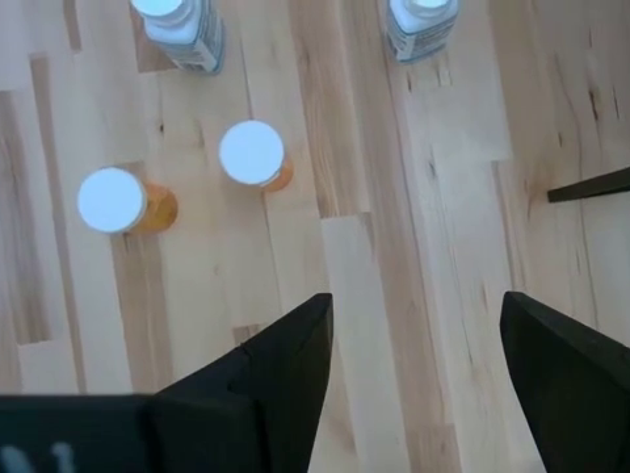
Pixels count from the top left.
the white-capped orange bottle at column 125, row 204 real width: 1.6 inches
approx. length of the white-capped orange bottle at column 125, row 204: 2.8 inches
depth to the white-capped orange bottle at column 125, row 204: 11.6 inches
